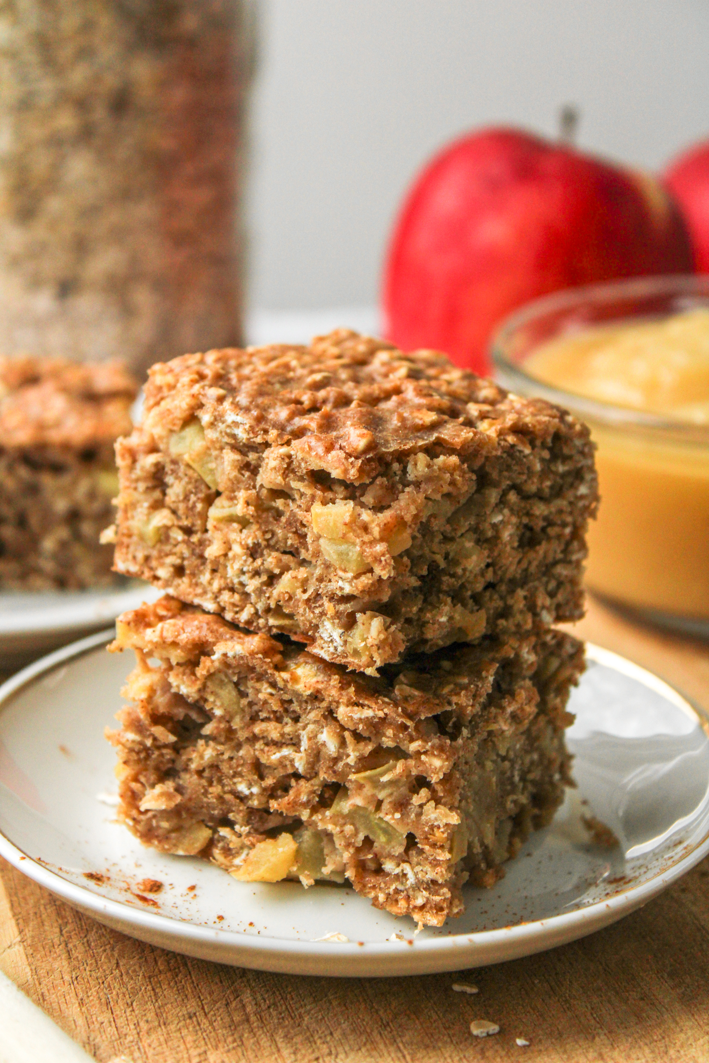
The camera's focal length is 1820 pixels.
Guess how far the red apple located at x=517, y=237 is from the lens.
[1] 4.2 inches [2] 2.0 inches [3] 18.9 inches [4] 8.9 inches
[3] 18.9 inches
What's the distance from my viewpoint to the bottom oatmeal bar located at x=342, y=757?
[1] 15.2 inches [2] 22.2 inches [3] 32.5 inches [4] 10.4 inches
[4] 10.4 inches
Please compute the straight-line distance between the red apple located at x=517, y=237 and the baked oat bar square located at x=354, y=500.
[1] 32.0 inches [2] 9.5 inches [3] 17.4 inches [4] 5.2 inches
[2] 9.5 inches
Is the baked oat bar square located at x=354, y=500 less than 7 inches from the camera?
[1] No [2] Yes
[1] No
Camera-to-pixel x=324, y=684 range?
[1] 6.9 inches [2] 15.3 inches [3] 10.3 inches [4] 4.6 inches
[3] 10.3 inches
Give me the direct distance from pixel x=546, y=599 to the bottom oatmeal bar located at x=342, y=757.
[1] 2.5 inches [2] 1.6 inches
[2] 1.6 inches
